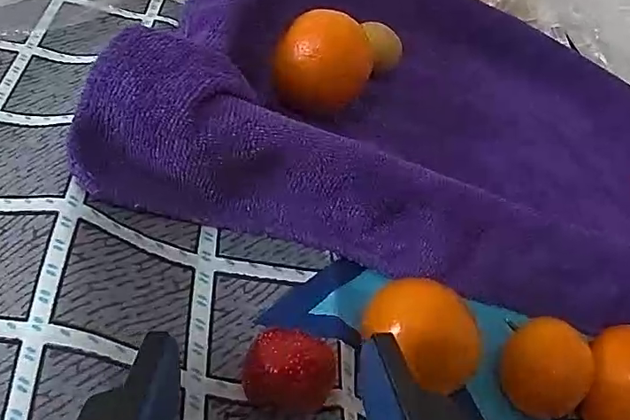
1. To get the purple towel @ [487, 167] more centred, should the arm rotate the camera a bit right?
yes
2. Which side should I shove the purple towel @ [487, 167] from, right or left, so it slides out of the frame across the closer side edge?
left
